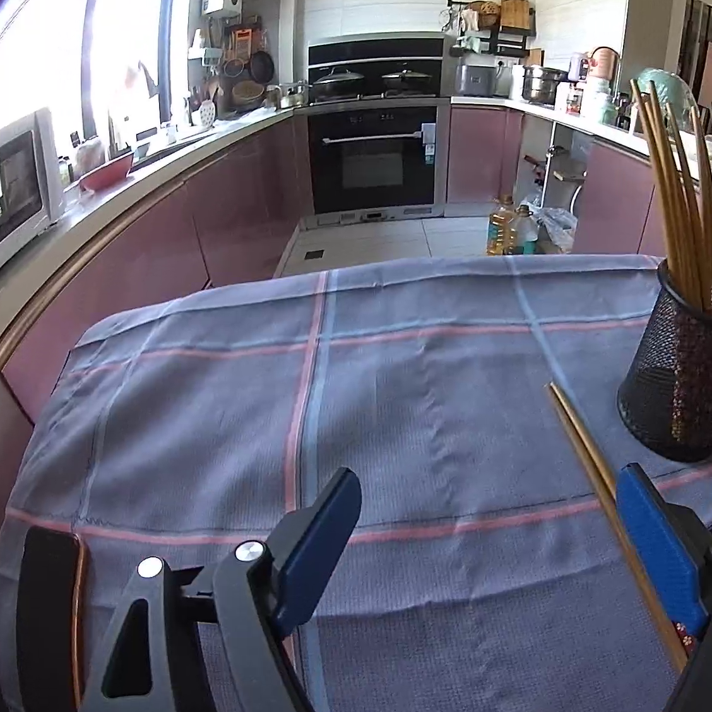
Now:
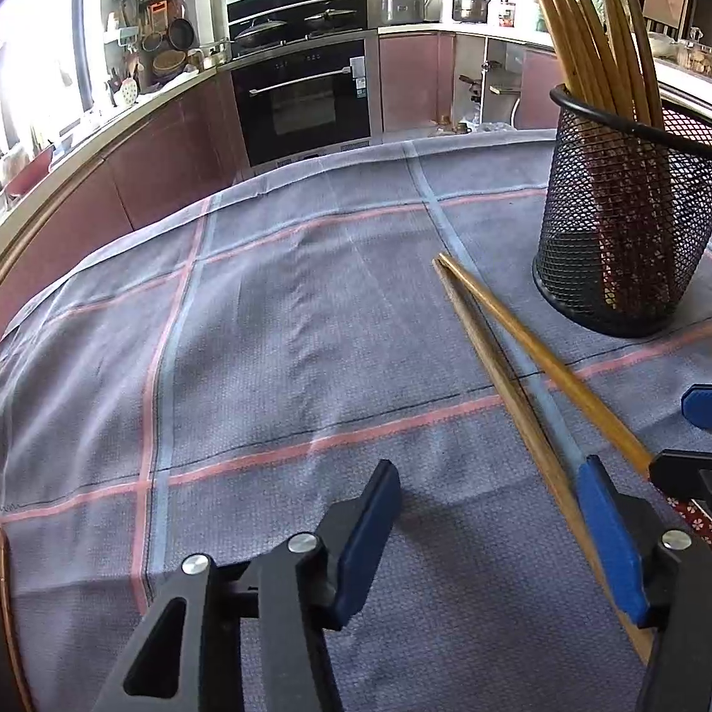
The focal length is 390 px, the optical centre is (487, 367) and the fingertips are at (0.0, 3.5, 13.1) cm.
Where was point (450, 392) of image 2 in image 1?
[559, 497]
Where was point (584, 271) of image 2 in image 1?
[658, 409]
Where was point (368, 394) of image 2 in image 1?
[499, 493]
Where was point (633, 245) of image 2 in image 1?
[698, 393]
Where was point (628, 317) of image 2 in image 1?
[688, 447]
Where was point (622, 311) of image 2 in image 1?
[684, 443]
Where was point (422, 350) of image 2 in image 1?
[537, 463]
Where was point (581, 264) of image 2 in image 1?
[658, 407]
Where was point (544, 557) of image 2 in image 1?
[619, 615]
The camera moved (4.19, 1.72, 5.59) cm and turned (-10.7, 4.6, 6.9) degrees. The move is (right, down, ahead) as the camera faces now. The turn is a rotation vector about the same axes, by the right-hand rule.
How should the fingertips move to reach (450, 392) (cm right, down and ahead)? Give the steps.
Match in image 1: (559, 497)
Lens distortion: small
With the camera's turn undone = (559, 497) rotated by (10.7, -4.6, -6.9) degrees = (535, 412)
Disparity in x = 535 - 450 = 85 px
Pixels from centre = 535 - 487 = 48 px
Depth = (focal length * move right - pixels from centre * move ahead) / disparity = (390 * 4.19 - 48 * 5.59) / 85 = (1634.1 - 268.32) / 85 = 1365.78 / 85 = 16.1 cm
Right of the camera = (x - centre x) * depth / focal length = (450 - 487) * 16.1 / 390 = -1.5 cm
Down from the camera = (y - centre y) * depth / focal length = (392 - 367) * 16.1 / 390 = 1.0 cm
From the fingertips = (right, down, depth) - fingertips = (-1.5, 1.0, 16.1) - (0.0, 3.5, 13.1) = (-1.5, -2.5, 3.0) cm
Would closing now pinch that exact spot? no
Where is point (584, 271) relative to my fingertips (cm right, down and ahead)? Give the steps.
Match in image 1: (658, 409)
Lens distortion: too large to triangulate
Estimated depth: about 16.2 cm
Right of the camera: about 4.2 cm
Down from the camera: about -4.2 cm
From the fingertips = (right, down, depth) - fingertips = (4.2, -4.2, 16.2) - (0.0, 3.5, 13.1) = (4.2, -7.7, 3.1) cm
Would closing now pinch that exact spot? no
